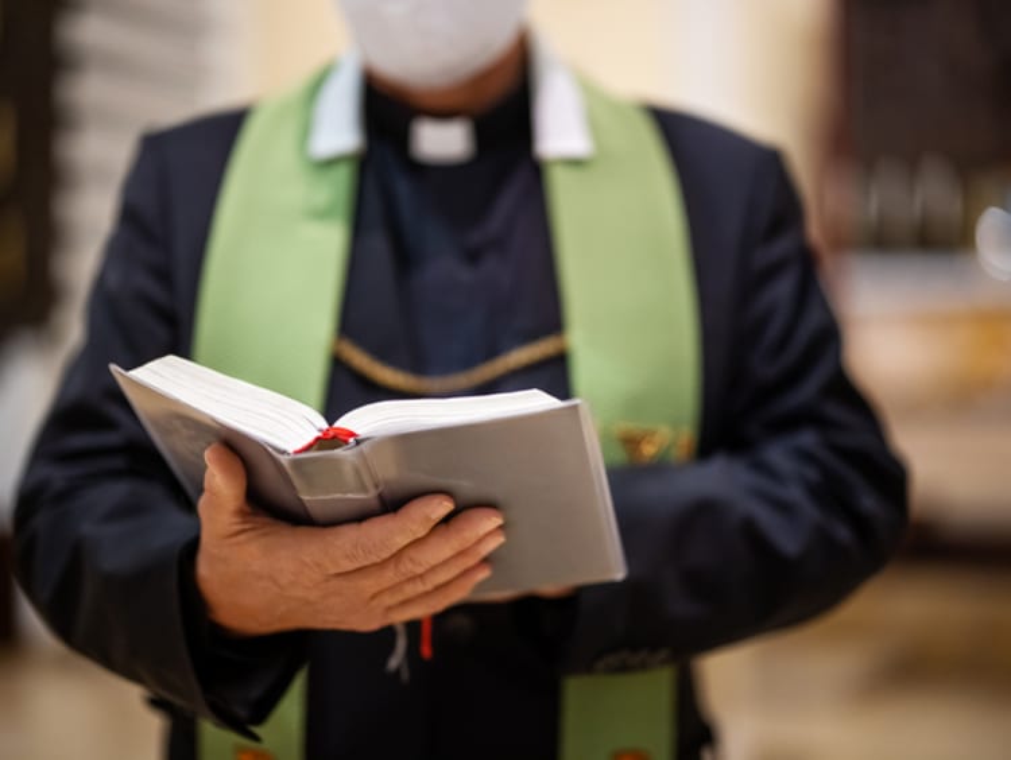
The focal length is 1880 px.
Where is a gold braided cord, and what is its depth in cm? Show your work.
Pixel: (452, 379)
Edges: (333, 355), (562, 352)
Apparent size = sqrt((562 - 333)^2 + (355 - 352)^2) = 229 px
True size ≈ 16.3 cm
Depth = focal length * true size / apparent size = 1880 * 16.3 / 229 = 133.8 cm
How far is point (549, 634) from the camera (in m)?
1.30
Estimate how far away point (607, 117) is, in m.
1.50
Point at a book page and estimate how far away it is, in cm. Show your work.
Pixel: (440, 411)
Edges: (334, 425), (558, 400)
Apparent size = sqrt((558 - 334)^2 + (425 - 400)^2) = 225 px
True size ≈ 12.6 cm
Depth = focal length * true size / apparent size = 1880 * 12.6 / 225 = 105.3 cm
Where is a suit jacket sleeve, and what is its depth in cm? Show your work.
Pixel: (132, 497)
Edges: (144, 146), (161, 700)
Apparent size = sqrt((161 - 144)^2 + (700 - 146)^2) = 554 px
True size ≈ 37.5 cm
Depth = focal length * true size / apparent size = 1880 * 37.5 / 554 = 127.3 cm
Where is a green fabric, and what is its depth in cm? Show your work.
Pixel: (626, 275)
Edges: (604, 95), (623, 461)
Apparent size = sqrt((623 - 604)^2 + (461 - 95)^2) = 366 px
True size ≈ 27.7 cm
Depth = focal length * true size / apparent size = 1880 * 27.7 / 366 = 142.3 cm
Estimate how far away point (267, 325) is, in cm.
134.3
